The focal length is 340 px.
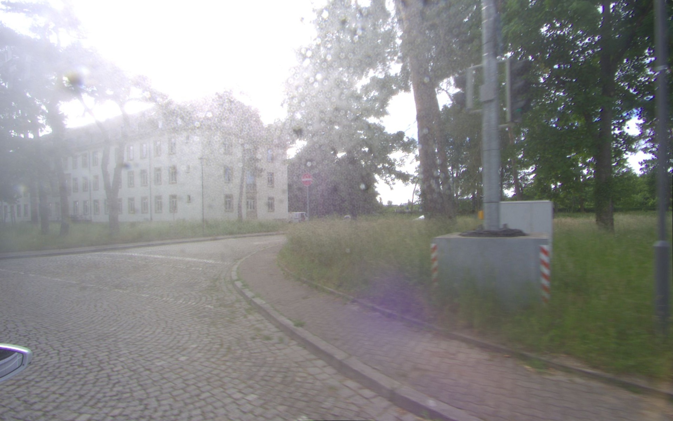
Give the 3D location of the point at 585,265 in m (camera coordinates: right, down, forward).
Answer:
(4.52, 0.84, 6.25)

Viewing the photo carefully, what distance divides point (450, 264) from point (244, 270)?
6.67 m

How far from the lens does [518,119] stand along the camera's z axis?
188 inches

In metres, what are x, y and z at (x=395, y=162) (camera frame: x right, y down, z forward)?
(3.53, -3.14, 20.76)

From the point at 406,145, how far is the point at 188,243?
13977 millimetres

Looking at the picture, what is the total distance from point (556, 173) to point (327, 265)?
14.2 m

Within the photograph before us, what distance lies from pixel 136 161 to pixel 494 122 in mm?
51917

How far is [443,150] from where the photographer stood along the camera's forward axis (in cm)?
1640

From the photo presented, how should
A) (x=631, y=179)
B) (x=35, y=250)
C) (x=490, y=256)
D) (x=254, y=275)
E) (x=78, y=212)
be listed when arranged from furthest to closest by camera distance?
(x=631, y=179) → (x=78, y=212) → (x=35, y=250) → (x=254, y=275) → (x=490, y=256)

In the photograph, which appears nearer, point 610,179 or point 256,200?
point 610,179

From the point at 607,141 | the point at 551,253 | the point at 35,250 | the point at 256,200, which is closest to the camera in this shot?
the point at 551,253

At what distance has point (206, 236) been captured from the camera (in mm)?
24510

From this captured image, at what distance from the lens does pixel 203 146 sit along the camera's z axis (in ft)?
134

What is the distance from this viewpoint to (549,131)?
14087mm

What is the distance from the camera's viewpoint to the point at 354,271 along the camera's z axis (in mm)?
6863

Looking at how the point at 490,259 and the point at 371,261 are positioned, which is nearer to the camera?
the point at 490,259

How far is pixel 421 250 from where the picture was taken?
5.66m

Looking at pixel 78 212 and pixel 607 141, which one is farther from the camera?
pixel 78 212

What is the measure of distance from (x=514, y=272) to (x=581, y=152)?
15.7 meters

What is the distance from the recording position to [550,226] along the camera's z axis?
641 cm

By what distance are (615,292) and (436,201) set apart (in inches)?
273

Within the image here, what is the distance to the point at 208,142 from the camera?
41371 mm

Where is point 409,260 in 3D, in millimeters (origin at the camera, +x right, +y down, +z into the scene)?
(1208, 693, 5691)
